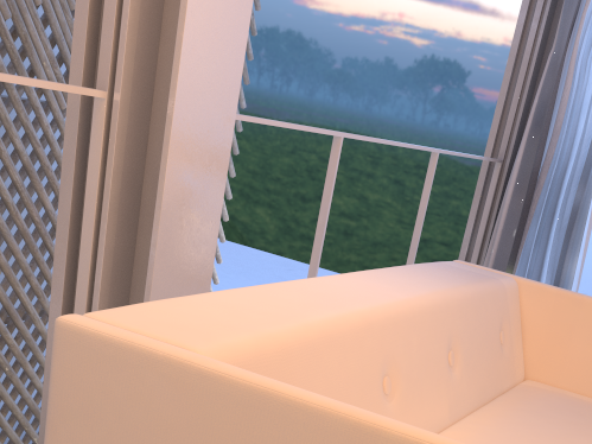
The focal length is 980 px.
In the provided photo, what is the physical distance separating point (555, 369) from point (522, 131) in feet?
5.24

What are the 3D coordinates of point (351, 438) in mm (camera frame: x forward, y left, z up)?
(647, -36, -141)

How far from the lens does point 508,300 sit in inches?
58.6

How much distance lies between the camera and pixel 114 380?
0.73m

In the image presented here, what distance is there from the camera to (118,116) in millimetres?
1340

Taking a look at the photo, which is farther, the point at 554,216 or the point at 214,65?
the point at 554,216

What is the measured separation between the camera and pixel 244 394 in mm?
683

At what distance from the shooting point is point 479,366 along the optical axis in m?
1.33

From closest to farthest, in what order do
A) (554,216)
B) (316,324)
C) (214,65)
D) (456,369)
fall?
(316,324) → (456,369) → (214,65) → (554,216)

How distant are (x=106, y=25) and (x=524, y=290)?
0.70 meters

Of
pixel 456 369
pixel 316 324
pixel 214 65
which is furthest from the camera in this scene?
pixel 214 65

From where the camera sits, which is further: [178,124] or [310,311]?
[178,124]

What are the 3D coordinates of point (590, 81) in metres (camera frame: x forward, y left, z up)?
(2.93, -0.82, 0.37)

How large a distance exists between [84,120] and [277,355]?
0.65m

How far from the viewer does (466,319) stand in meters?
1.30

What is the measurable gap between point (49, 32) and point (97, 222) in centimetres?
444

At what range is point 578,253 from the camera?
2.90m

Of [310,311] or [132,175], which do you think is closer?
[310,311]

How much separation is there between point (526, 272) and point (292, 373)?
89.6 inches

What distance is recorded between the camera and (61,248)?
4.55ft

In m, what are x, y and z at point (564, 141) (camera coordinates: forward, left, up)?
(2.94, -0.76, 0.21)

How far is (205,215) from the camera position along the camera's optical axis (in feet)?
4.63

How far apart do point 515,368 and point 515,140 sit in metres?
1.59
